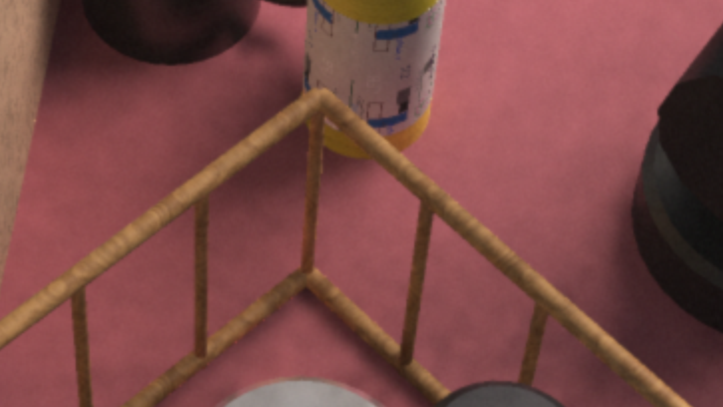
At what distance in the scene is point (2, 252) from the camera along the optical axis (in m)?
0.902

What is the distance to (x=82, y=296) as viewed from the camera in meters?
0.780

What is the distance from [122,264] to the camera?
0.915 metres

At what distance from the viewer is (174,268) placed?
91.5 cm

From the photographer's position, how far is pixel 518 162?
37.43 inches

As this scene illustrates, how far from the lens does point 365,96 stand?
2.997 ft

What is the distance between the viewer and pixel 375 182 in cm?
94.2
